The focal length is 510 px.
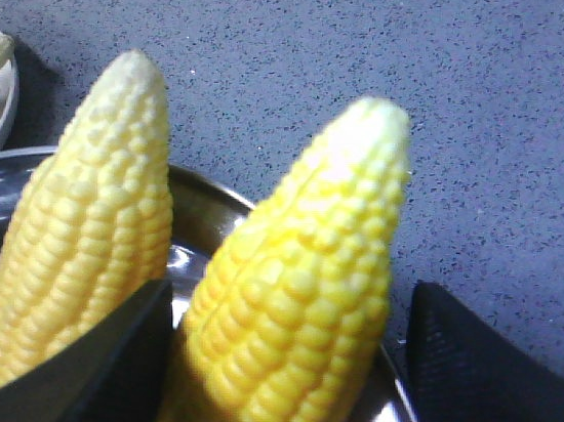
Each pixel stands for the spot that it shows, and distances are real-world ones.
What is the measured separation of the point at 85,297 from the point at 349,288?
0.237ft

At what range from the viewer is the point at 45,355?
5.40 inches

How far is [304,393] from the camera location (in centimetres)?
10.2

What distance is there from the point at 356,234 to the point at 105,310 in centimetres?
7.3

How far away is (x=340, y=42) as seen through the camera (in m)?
0.35

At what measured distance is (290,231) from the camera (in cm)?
10.2

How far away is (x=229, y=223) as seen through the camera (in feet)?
0.52

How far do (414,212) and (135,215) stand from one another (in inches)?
7.50

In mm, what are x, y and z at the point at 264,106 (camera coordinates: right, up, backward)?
(-12, 71, -341)

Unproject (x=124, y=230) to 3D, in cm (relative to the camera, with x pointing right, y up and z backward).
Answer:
(-4.0, -0.5, -13.2)

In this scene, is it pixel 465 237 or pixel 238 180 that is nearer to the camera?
pixel 465 237

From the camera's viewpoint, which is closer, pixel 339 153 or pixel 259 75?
pixel 339 153

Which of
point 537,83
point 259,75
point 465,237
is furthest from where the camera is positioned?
point 259,75

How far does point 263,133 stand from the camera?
0.33m

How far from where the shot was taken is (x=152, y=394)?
0.11 m

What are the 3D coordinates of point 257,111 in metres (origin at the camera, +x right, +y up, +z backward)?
(-0.016, 0.067, -0.340)

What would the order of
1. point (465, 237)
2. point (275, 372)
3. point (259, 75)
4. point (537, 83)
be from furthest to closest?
point (259, 75) → point (537, 83) → point (465, 237) → point (275, 372)

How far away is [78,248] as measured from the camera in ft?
0.43

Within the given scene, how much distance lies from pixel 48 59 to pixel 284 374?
36.4cm

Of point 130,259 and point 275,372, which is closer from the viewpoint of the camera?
point 275,372

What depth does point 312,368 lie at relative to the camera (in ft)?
0.33

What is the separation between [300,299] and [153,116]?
65mm

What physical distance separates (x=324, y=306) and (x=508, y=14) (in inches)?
12.72
